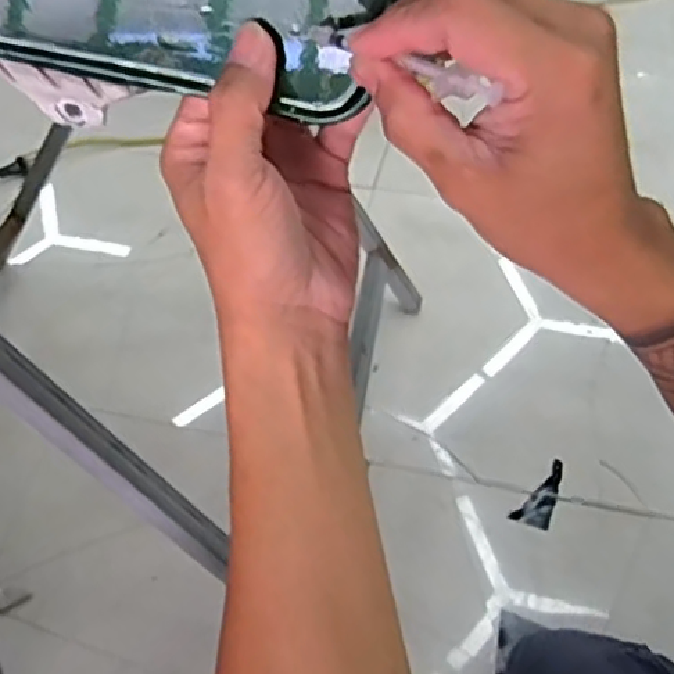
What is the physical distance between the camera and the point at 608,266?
271 mm

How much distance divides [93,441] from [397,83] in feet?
1.39

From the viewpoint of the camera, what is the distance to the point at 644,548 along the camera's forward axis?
94.5cm

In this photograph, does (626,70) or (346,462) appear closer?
(346,462)

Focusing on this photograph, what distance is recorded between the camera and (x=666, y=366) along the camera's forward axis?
0.30 metres

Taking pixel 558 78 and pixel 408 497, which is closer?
pixel 558 78

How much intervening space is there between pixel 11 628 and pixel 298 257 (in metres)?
0.75

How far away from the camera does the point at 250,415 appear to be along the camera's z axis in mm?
303

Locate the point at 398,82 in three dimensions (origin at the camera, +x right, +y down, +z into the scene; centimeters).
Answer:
(2.0, -8.3, 26.3)

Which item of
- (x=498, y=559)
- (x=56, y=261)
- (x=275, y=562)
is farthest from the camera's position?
(x=56, y=261)

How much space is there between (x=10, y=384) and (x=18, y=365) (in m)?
0.01

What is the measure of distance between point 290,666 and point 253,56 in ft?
0.71

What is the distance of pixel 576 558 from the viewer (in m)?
0.95

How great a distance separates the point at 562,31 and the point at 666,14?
1964 millimetres

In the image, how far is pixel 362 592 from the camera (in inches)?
11.77

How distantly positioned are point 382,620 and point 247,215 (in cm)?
15.9

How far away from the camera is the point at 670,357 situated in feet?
0.97

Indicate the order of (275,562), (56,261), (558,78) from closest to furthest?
(558,78)
(275,562)
(56,261)

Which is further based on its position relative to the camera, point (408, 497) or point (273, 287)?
point (408, 497)

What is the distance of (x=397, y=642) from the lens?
0.30 meters

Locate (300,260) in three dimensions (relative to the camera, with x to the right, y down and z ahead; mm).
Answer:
(-14, -29, 306)

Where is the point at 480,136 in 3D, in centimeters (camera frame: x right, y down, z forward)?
(4.6, -6.4, 25.8)

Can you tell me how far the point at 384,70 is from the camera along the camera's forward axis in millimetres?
265
